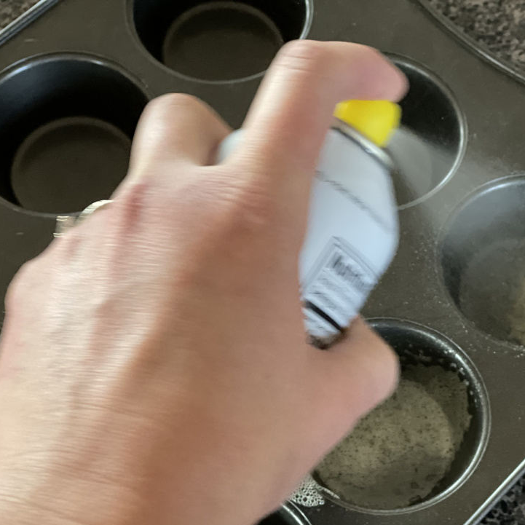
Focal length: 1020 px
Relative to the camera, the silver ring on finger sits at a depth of 32 centimeters.
